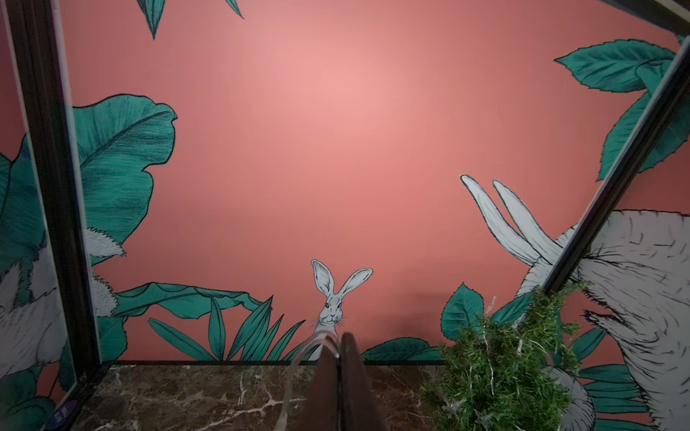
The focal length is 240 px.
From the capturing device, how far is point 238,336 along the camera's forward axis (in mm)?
610

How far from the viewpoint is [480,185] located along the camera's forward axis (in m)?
0.609

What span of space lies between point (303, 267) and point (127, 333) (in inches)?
16.40

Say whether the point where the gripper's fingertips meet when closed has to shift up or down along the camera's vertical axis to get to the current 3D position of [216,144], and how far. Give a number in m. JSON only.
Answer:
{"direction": "up", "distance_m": 0.164}

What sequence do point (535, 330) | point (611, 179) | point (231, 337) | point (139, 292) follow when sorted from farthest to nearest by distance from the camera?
point (611, 179) > point (231, 337) > point (139, 292) > point (535, 330)

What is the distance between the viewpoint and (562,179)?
0.639 m

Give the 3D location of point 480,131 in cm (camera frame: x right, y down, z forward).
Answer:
(32.6, -16.8, 55.7)

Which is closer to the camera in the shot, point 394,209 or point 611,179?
point 394,209

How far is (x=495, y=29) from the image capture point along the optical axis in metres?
0.487

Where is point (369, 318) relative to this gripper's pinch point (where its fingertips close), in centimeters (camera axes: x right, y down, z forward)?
(8.6, 24.1, 59.1)

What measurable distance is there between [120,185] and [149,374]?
40.2cm

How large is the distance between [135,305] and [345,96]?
2.000 feet

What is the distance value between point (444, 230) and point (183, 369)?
71.3 centimetres

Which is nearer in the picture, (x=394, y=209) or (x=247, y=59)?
(x=247, y=59)

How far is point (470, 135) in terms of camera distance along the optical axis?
55.6cm

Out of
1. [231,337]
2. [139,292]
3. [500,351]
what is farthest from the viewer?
[231,337]

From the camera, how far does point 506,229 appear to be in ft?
2.200

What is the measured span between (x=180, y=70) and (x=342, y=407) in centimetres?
49.9

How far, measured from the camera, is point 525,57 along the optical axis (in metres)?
0.518

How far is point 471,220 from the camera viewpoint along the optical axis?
25.23 inches

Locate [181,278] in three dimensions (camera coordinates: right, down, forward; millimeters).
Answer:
(-343, 141, 526)

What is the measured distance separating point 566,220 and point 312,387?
90.3 cm

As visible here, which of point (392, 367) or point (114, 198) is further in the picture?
point (392, 367)

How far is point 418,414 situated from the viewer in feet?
2.003

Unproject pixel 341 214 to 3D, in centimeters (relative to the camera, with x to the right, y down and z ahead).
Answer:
(0.7, 1.2, 55.8)

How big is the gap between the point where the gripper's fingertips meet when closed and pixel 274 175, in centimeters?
43.5

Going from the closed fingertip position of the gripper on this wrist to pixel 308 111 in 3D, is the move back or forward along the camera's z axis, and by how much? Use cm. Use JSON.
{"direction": "forward", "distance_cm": 37.0}
